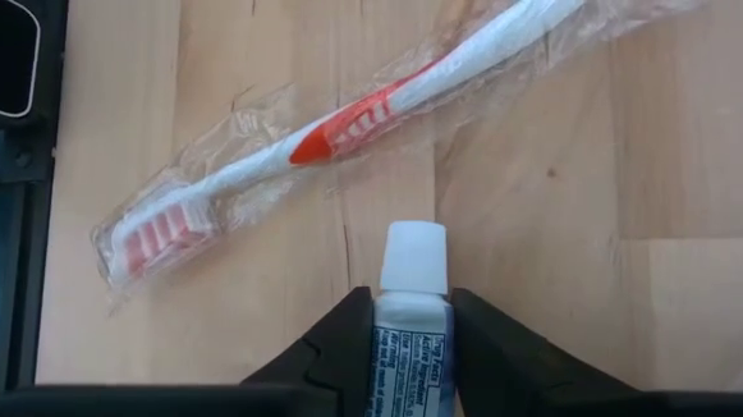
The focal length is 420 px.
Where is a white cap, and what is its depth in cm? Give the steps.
Position in the image: (413, 260)
Endpoints: (384, 254), (447, 258)
Apparent size = √((447 - 384)² + (258 - 254)²) = 63 px
Actual size ≈ 1.4 cm
Depth = focal length × actual size / apparent size = 420 × 1.4 / 63 = 9.3 cm
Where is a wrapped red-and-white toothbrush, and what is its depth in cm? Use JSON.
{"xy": [331, 134], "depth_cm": 11.4}
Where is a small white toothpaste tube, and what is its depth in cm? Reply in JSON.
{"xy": [412, 335], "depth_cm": 8.3}
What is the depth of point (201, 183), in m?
0.127
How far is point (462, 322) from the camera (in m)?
0.085
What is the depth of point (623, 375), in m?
0.094
